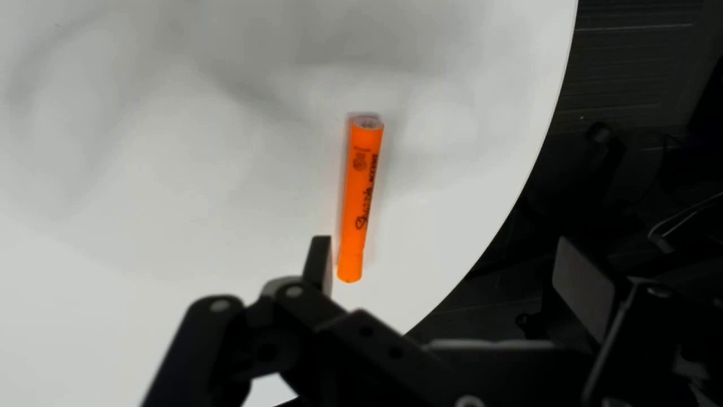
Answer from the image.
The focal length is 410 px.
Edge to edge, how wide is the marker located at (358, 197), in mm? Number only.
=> 17
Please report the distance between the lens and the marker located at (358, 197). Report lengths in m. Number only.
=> 0.238
